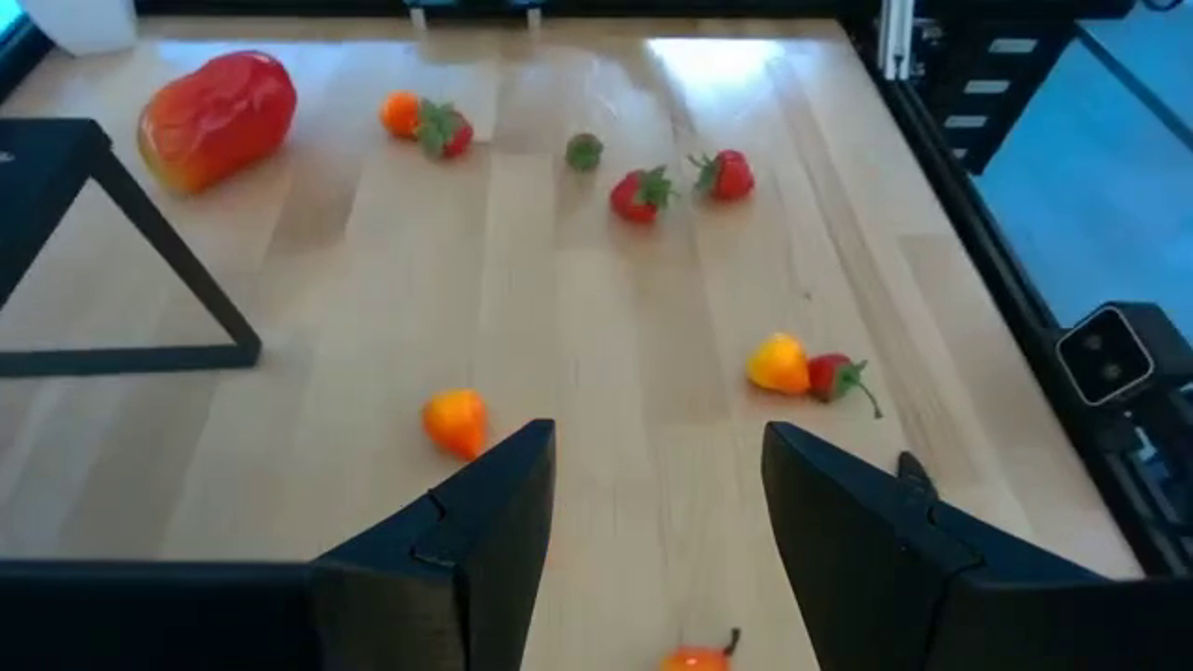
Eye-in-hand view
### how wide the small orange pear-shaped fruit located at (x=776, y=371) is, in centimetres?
3.0

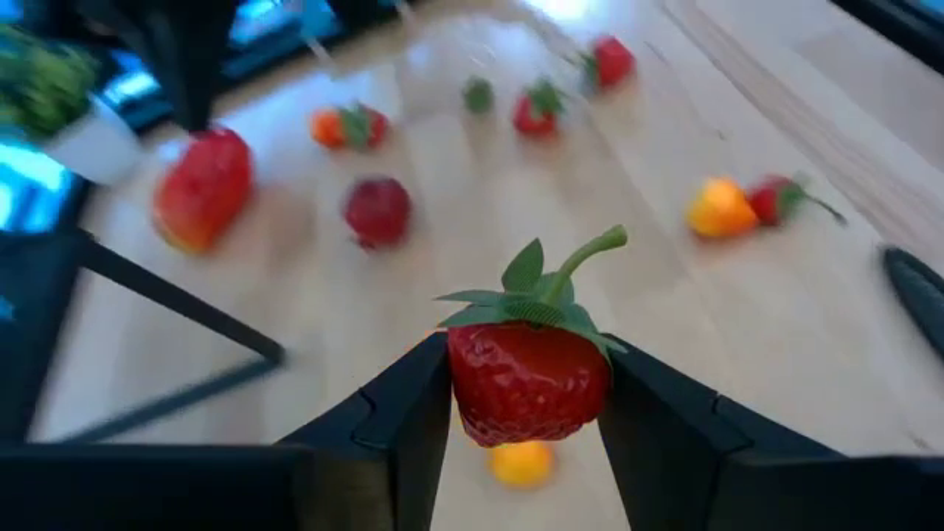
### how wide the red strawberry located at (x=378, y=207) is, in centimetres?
4.6

